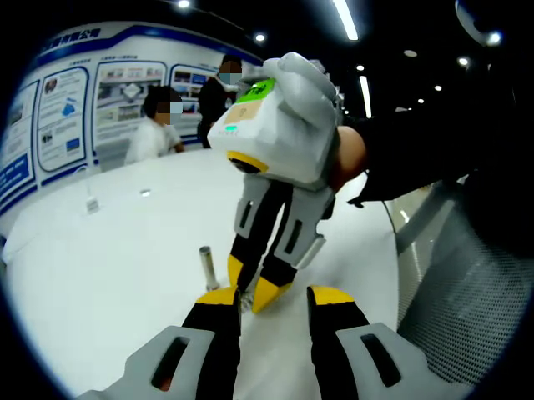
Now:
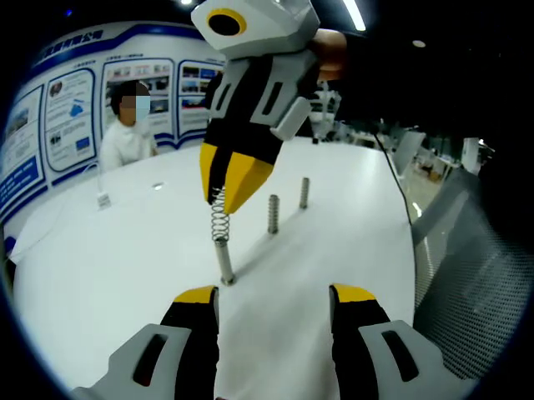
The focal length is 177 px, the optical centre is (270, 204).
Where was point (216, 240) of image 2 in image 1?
[201, 249]
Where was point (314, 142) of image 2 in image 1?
hidden
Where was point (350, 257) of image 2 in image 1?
[333, 266]
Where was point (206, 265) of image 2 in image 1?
[192, 273]
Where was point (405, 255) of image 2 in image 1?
[388, 263]
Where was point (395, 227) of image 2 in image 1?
[378, 236]
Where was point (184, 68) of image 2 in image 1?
[176, 73]
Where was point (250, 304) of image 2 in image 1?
hidden
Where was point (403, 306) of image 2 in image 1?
[386, 312]
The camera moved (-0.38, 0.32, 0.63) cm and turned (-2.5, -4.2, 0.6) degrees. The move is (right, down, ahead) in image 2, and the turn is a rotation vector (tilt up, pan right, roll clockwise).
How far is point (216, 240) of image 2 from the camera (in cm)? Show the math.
Same point in image 1: (201, 249)
Lens distortion: too large to triangulate
Estimated depth ≈ 15.0 cm
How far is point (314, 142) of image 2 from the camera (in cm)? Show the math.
Same point in image 1: hidden, so can't triangulate
Estimated depth ≈ 115.7 cm
